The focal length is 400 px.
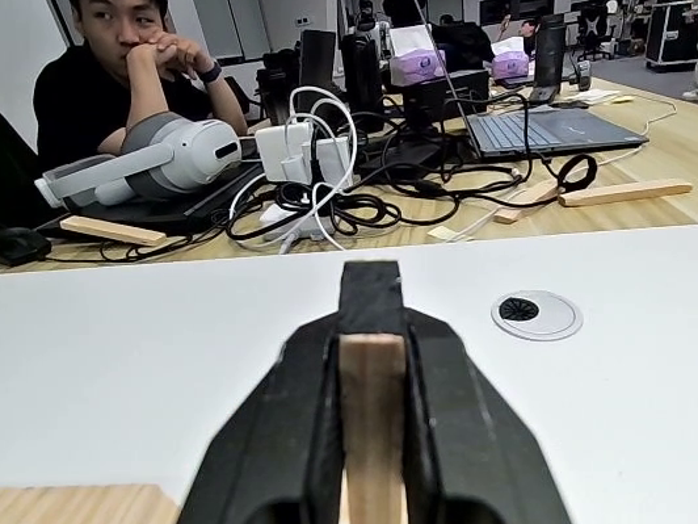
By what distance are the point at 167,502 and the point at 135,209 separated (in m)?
0.521

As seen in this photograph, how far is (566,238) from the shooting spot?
1.022 ft

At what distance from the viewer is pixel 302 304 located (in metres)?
0.308

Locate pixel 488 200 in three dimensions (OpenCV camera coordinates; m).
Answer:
(0.159, -0.069, 0.449)

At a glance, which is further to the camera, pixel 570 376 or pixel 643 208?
pixel 643 208

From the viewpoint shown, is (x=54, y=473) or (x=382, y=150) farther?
(x=382, y=150)

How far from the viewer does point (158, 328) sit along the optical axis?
1.043ft

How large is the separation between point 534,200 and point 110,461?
0.422 metres

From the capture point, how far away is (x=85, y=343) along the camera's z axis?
0.322 metres

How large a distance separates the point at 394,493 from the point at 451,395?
3.7cm

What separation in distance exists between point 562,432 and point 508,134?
546 mm

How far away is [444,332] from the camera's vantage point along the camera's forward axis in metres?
0.078

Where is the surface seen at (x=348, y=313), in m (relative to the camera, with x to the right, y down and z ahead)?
(0.000, 0.011, 0.081)

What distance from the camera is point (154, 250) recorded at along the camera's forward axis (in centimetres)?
49.3

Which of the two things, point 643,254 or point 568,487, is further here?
point 643,254

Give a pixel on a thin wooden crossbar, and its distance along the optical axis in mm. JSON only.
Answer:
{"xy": [373, 456], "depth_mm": 80}

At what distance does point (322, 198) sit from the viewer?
1.555 ft

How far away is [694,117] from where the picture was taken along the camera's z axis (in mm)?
581
